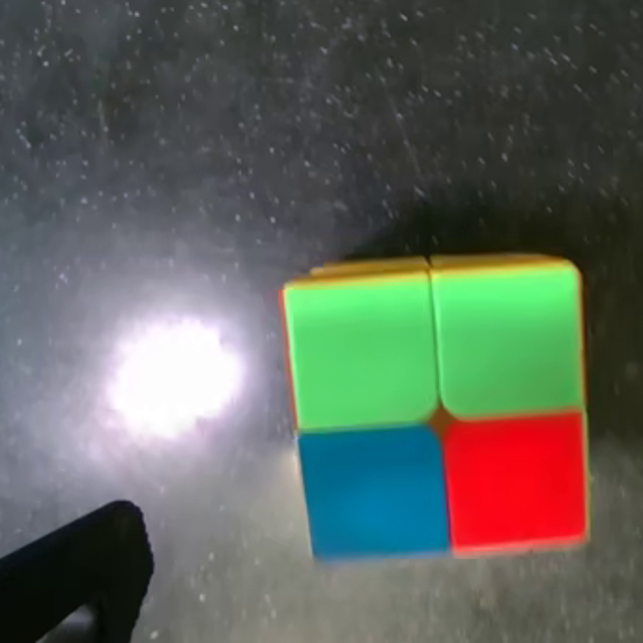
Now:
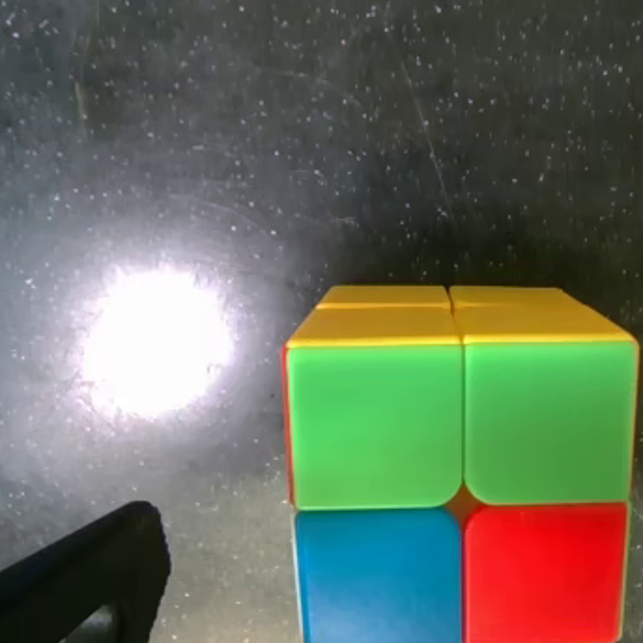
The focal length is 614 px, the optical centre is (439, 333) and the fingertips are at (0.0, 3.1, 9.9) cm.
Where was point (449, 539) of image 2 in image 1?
[431, 452]
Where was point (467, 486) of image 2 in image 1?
[442, 401]
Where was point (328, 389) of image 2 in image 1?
[319, 322]
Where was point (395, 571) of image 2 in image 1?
[387, 482]
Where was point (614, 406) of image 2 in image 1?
[562, 322]
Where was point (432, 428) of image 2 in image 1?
[409, 351]
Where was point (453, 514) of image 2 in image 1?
[433, 431]
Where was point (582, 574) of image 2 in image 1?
[547, 477]
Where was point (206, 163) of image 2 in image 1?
[211, 163]
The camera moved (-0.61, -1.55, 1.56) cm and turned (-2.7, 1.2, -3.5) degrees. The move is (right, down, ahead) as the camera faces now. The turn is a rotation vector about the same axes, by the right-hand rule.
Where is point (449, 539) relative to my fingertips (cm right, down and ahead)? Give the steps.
In image 1: (431, 452)
Lens distortion: small
Without the rotation = (431, 452) rotated by (2.7, -1.2, 3.5) degrees = (412, 421)
Shift in y = 421 - 539 = -118 px
Pixels from centre = 421 - 333 = 88 px
Depth = (focal length · move down - pixels from centre · move ahead) / shift = (614 · (-1.55) - 88 · 1.56) / (-118) = (-951.7 - 137.28) / (-118) = -1088.98 / (-118) = 9.2 cm
Right of the camera = (x - centre x) · depth / focal length = (449 - 439) · 9.2 / 614 = 0.1 cm
Down from the camera = (y - centre y) · depth / focal length = (539 - 333) · 9.2 / 614 = 3.1 cm
From the fingertips = (right, down, depth) - fingertips = (0.1, 3.1, 9.2) - (0.0, 3.1, 9.9) = (0.1, 0.0, -0.7) cm
If I closed now, would that point be between the fingertips? yes
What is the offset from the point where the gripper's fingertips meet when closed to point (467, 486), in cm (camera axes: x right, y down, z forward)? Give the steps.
In image 1: (442, 401)
Lens distortion: small
Without the rotation = (442, 401) rotated by (2.7, -1.2, 3.5) degrees = (426, 372)
Shift in y = 372 - 486 = -114 px
Pixels from centre = 372 - 333 = 39 px
Depth = (focal length · move down - pixels from centre · move ahead) / shift = (614 · (-1.55) - 39 · 1.56) / (-114) = (-951.7 - 60.84) / (-114) = -1012.54 / (-114) = 8.9 cm
Right of the camera = (x - centre x) · depth / focal length = (467 - 439) · 8.9 / 614 = 0.4 cm
Down from the camera = (y - centre y) · depth / focal length = (486 - 333) · 8.9 / 614 = 2.2 cm
From the fingertips = (right, down, depth) - fingertips = (0.4, 2.2, 8.9) - (0.0, 3.1, 9.9) = (0.4, -0.9, -1.0) cm
If I closed now, would that point be between the fingertips? maybe
